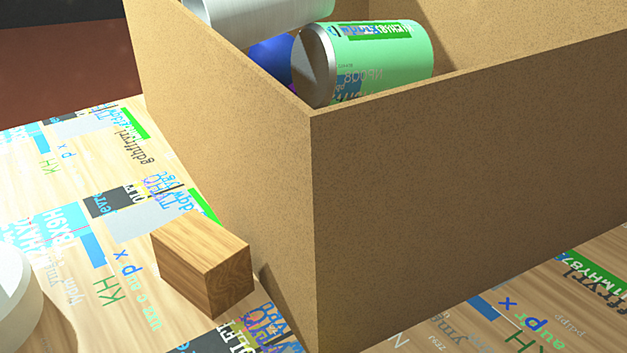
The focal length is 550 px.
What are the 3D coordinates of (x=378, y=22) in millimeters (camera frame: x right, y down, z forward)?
(57, -133, 473)

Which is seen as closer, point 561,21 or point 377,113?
point 377,113

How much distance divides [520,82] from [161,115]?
0.365 metres

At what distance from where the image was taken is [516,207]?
0.342m

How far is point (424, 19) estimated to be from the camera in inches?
23.74

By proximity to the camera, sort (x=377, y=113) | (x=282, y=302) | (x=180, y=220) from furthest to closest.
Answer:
(x=180, y=220) > (x=282, y=302) > (x=377, y=113)

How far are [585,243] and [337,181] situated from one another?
0.254 m

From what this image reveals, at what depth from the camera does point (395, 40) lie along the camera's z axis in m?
0.462

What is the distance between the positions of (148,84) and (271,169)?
1.032 feet

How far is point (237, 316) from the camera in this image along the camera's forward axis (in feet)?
1.189

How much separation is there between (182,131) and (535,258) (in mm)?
302

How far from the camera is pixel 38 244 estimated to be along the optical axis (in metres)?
0.429

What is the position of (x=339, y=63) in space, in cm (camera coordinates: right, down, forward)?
(2.1, -9.0, 43.3)

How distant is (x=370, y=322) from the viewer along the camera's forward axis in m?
0.325

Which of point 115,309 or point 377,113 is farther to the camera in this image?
point 115,309

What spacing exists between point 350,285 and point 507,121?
123mm

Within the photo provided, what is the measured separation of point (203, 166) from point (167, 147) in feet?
0.409

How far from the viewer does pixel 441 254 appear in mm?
327

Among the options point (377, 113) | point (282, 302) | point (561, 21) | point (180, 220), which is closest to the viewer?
point (377, 113)

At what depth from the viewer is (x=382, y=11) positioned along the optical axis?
66.8 centimetres

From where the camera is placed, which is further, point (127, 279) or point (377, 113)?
point (127, 279)

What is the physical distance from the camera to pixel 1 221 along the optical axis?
45.6 cm

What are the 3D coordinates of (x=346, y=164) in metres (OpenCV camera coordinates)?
(0.015, -0.005, 0.254)
